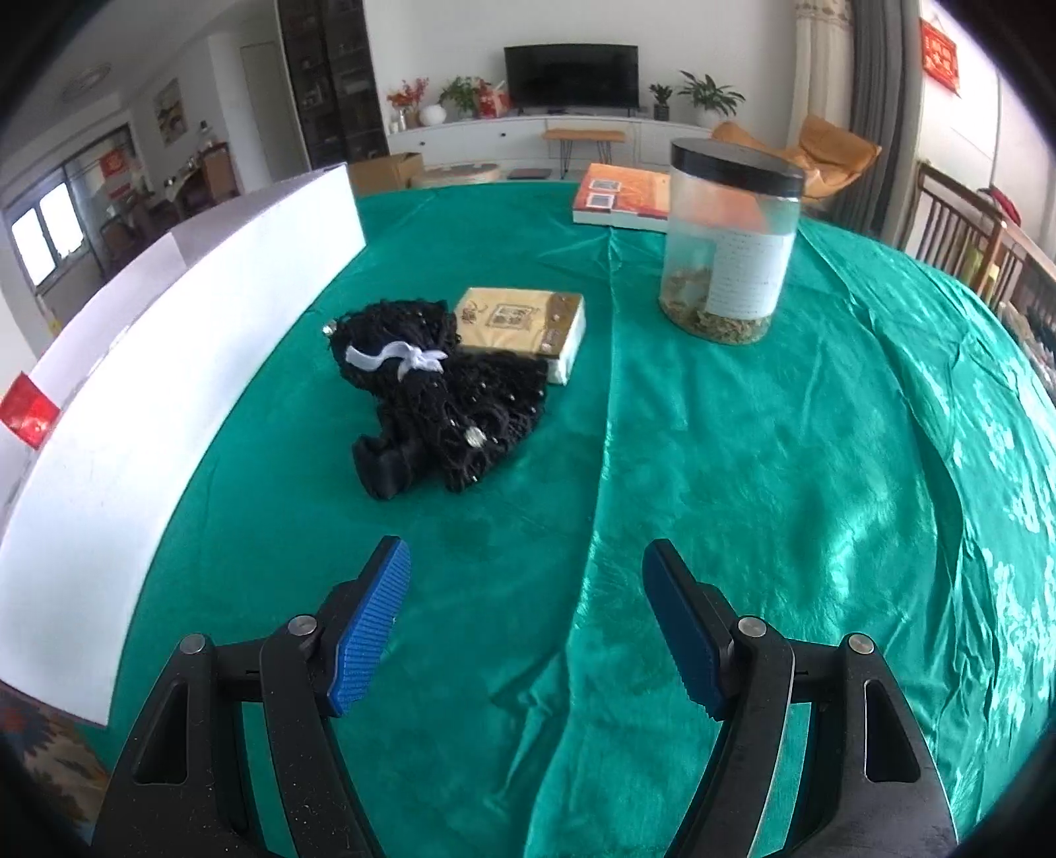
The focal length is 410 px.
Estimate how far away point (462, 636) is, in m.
0.135
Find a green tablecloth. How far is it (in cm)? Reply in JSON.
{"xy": [759, 462], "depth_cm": 17.2}
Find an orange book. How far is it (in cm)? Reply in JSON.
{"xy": [621, 198], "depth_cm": 35.1}
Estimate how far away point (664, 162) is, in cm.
203.7
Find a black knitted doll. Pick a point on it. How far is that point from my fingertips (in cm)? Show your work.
Where the fingertips would meet: pixel (525, 549), depth ≈ 12.9 cm
Black knitted doll: pixel (436, 403), depth ≈ 17.0 cm
Ahead = object depth − fingertip depth = 17.0 − 12.9 = 4.1 cm
Right of the fingertips ≈ -3.7 cm
Down from the fingertips ≈ -5.1 cm
Total distance = √(ahead² + right² + down²) = √(4.1² + (-3.7)² + (-5.1)²) = 7.5 cm
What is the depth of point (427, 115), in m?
2.134
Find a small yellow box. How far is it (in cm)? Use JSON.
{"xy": [522, 324], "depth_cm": 21.1}
